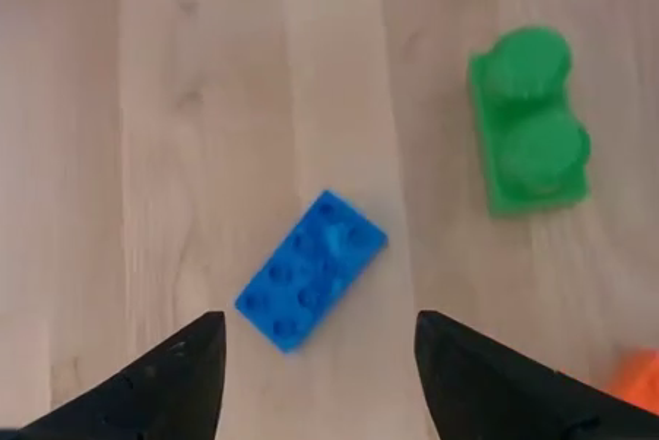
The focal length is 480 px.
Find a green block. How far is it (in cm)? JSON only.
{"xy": [534, 139], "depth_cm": 15.3}
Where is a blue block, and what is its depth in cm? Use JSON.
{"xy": [329, 247], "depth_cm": 18.6}
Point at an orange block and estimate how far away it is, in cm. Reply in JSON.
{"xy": [658, 385], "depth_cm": 15.0}
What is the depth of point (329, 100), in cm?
21.3
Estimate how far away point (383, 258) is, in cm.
19.9
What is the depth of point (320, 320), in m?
0.203
